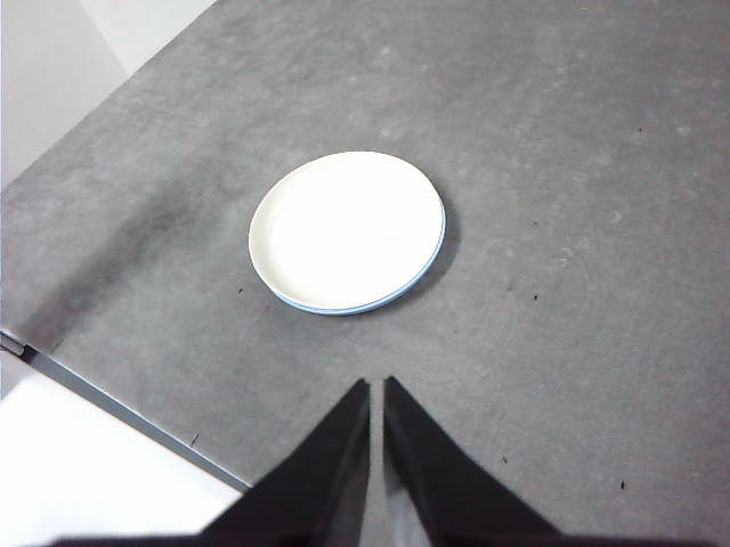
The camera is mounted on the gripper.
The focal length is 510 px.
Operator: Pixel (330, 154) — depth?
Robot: approximately 64.4 cm
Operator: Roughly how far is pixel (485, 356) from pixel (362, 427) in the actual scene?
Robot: approximately 35.8 cm
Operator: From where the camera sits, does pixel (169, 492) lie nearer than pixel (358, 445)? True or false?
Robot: false
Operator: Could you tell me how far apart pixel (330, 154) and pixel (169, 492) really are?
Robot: approximately 41.1 cm
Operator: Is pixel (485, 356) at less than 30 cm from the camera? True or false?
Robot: false
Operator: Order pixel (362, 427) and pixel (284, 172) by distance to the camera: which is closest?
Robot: pixel (362, 427)
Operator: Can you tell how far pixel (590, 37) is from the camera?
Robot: approximately 66.2 cm
